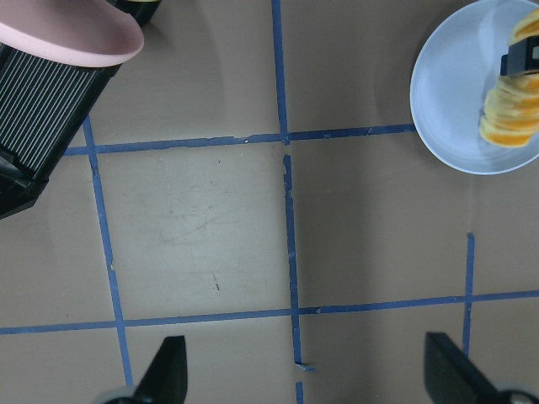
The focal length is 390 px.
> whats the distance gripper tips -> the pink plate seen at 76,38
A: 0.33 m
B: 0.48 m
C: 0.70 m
A
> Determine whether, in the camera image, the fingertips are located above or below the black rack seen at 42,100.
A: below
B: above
A
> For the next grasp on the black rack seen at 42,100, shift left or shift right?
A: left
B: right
A
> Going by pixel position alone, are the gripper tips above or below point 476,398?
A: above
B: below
A
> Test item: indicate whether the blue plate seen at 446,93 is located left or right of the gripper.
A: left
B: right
B
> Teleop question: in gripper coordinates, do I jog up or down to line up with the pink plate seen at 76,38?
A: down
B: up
B
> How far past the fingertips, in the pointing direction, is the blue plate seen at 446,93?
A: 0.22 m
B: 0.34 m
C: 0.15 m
B
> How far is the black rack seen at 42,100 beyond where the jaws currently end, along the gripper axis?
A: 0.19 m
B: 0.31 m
B
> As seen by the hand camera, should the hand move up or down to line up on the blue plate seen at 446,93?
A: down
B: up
B
